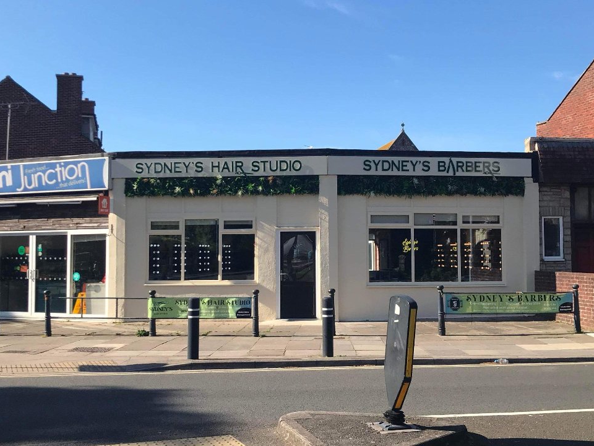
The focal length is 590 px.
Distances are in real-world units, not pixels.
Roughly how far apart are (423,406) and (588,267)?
38.3 ft

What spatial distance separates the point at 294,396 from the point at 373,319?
806 centimetres

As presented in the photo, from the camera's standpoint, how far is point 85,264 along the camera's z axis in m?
16.6

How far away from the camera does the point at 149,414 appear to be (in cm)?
699

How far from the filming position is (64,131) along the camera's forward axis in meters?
26.9

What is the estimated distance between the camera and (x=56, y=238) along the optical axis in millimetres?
16918

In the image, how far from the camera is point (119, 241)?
1592cm

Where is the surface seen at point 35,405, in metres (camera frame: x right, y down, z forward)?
(-3.33, 2.32, 7.50)

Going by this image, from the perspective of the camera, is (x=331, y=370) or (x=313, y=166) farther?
(x=313, y=166)

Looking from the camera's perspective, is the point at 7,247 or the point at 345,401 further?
the point at 7,247

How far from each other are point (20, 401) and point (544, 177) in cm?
1380

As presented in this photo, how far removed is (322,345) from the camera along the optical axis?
1152cm

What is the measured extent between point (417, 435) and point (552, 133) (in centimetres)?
2286

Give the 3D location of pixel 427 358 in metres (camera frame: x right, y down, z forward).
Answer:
(2.32, 2.42, 10.42)

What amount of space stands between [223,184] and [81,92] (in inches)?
599

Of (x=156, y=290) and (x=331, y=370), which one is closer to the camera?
(x=331, y=370)

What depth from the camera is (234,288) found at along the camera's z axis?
1575 cm

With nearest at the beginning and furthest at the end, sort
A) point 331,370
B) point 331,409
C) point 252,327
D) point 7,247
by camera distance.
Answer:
point 331,409 < point 331,370 < point 252,327 < point 7,247

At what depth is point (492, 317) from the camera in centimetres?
1576

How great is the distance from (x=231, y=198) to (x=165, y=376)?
7.22 m

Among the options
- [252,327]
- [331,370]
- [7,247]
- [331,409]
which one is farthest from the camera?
[7,247]

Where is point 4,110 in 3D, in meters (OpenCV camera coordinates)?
(-13.23, -5.08, 26.64)

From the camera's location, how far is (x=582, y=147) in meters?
16.1
